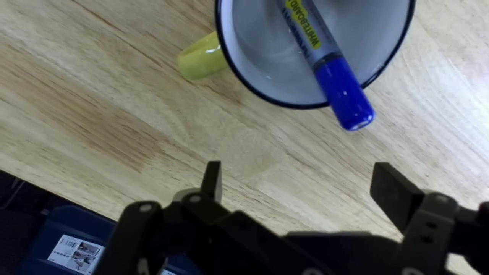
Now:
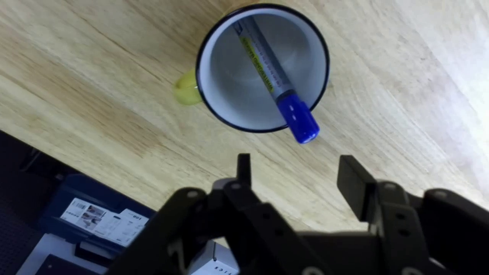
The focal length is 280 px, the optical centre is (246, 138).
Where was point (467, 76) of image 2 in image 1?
out of view
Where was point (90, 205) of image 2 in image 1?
[81, 242]
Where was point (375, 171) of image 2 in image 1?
[432, 169]
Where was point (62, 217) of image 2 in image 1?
[50, 258]
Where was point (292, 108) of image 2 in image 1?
moved
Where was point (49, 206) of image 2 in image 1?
[33, 247]
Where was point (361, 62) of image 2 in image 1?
[416, 22]
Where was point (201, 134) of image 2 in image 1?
[213, 135]
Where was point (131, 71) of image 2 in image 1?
[120, 55]
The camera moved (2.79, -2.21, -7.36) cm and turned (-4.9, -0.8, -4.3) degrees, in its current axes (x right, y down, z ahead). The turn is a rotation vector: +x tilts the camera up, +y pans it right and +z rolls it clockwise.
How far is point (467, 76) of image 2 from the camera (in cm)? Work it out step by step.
In image 1: out of view, so can't triangulate
Depth ~ 29.6 cm
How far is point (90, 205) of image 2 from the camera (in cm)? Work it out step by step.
In image 1: (81, 242)
Lens distortion: small
With the camera's turn undone = (81, 242) rotated by (4.9, 0.8, 4.3) degrees = (84, 203)
Disparity in x = 84 - 90 = -6 px, too small to triangulate
Depth ~ 70.3 cm
